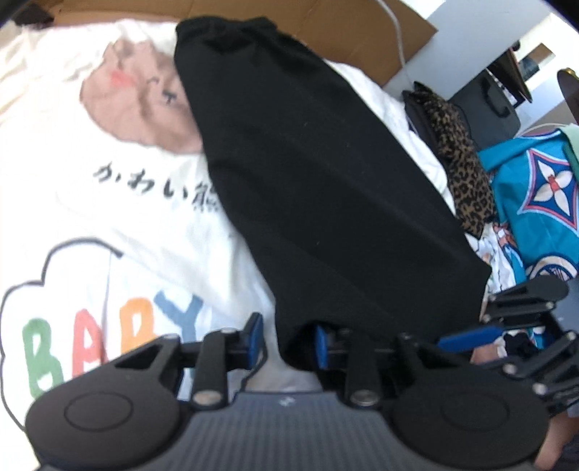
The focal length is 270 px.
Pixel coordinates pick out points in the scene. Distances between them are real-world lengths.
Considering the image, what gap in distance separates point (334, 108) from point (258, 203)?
0.195 meters

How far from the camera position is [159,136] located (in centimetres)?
18.5

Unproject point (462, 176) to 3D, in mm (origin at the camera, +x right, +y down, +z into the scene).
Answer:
(311, -129, 401)

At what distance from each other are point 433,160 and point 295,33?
0.357 metres

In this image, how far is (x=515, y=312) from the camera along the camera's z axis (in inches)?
5.75

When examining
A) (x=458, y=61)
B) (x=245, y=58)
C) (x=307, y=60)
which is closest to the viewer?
(x=245, y=58)

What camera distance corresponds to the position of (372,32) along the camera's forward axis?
38.2cm

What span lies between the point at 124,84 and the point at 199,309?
0.226 meters

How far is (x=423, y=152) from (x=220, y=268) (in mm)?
409

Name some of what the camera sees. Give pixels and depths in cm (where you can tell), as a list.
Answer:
- black garment [325, 180]: 22.5 cm
- printed white sheet [108, 217]: 14.3 cm
- leopard-print cloth [460, 152]: 39.1 cm
- teal patterned cloth [535, 188]

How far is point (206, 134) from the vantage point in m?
0.197

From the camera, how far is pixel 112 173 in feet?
0.509

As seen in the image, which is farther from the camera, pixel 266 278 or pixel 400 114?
pixel 400 114

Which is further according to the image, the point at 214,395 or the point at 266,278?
the point at 266,278

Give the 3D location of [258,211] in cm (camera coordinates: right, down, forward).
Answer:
(-2.4, -2.5, 18.8)

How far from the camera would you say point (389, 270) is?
23.5cm

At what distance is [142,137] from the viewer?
0.177 m

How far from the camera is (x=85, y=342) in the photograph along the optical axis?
108mm
